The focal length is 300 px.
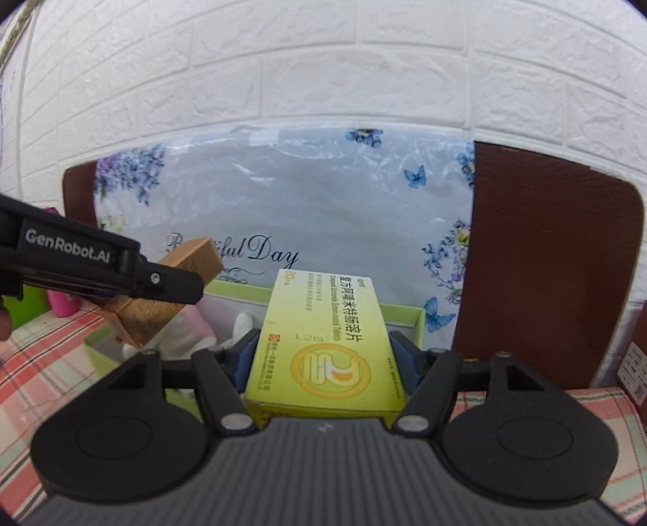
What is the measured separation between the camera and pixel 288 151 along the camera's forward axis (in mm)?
250

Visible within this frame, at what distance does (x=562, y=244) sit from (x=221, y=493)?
0.951ft

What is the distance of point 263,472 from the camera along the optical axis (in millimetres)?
42

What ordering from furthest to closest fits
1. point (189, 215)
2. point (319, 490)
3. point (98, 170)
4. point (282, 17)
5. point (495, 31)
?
point (98, 170) → point (189, 215) → point (282, 17) → point (495, 31) → point (319, 490)

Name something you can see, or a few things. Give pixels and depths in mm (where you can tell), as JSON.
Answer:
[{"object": "pink bottle", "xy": [60, 303]}, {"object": "yellow-green medicine box", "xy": [325, 344], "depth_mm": 121}, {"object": "green box", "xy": [404, 313], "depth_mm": 260}, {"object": "gold carton", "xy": [161, 306]}]

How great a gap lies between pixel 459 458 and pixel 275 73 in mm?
312

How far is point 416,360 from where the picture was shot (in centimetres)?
9.7

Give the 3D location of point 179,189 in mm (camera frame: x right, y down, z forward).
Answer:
(-157, -81, 293)

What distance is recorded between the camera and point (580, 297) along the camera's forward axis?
0.211 m

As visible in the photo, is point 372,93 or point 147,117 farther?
point 147,117

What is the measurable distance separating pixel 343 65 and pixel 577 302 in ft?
1.036

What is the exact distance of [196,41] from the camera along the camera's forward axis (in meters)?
0.254

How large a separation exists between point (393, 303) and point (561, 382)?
8.94 inches

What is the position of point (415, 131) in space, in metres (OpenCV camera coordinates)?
(0.075, -0.110, 0.225)

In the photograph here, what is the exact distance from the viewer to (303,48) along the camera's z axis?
23.3 cm

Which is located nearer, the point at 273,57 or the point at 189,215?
the point at 273,57

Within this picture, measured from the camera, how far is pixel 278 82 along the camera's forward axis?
0.826 ft

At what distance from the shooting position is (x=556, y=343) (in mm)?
231
